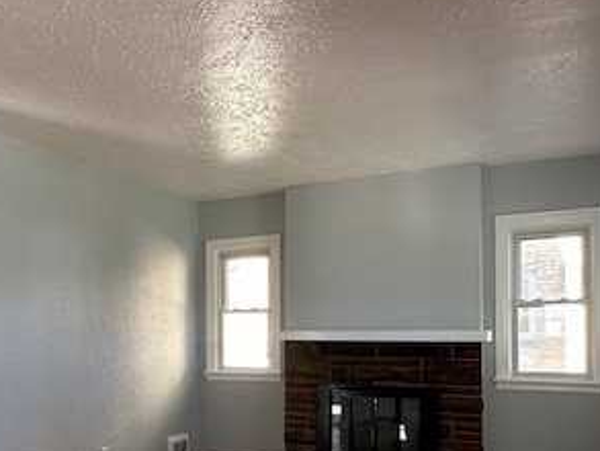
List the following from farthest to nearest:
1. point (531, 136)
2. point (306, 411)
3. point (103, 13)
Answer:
point (306, 411), point (531, 136), point (103, 13)

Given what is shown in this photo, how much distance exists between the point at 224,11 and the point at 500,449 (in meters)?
3.92

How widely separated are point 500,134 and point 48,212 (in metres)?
3.03

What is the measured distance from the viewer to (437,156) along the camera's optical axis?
4.95m

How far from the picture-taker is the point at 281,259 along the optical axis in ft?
19.2

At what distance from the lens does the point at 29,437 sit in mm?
3770

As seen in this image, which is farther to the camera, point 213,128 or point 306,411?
point 306,411

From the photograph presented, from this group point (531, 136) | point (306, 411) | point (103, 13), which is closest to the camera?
point (103, 13)

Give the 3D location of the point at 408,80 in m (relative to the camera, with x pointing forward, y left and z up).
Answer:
(3.44, -0.51, 0.69)

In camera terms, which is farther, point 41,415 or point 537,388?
point 537,388

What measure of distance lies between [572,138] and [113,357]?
3.54m

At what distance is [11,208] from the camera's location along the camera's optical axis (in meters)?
3.90

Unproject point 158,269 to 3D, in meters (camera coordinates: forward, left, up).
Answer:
(5.38, 1.24, -0.39)

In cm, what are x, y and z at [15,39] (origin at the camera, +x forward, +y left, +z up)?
(270, 123, 78)

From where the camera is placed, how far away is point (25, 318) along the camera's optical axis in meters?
3.87

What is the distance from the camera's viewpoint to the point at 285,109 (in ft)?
12.3

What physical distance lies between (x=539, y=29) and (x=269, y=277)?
3.42 m

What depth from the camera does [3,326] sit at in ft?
12.1

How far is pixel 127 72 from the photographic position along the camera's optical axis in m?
3.11

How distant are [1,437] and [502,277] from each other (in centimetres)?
385

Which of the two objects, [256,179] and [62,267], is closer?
[62,267]

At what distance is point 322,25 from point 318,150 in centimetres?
189

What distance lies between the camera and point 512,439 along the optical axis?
4.92 meters
